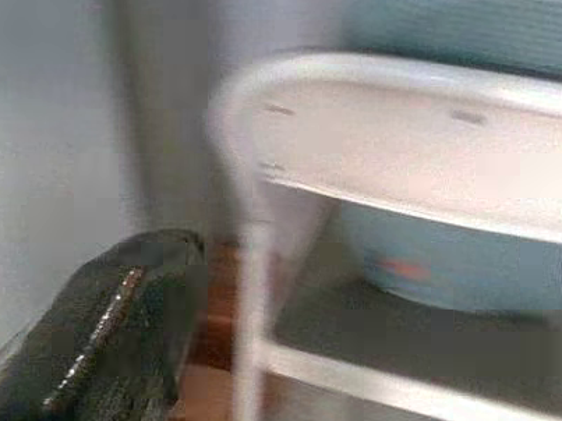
[request] How far back from pixel [53, 338] is pixel [251, 9] along the optical axis? Answer in meters.
[reply] 0.890 m
[request] Pixel [453, 131] nearer to the lens than pixel [166, 273]?
[reply] no
[request] Compute the depth of pixel [159, 367] in camera coordinates. Answer in meters.
[reply] 0.077 m
[request] Which of these is closer to the viewer: pixel [89, 393] or pixel [180, 165]?
[reply] pixel [89, 393]
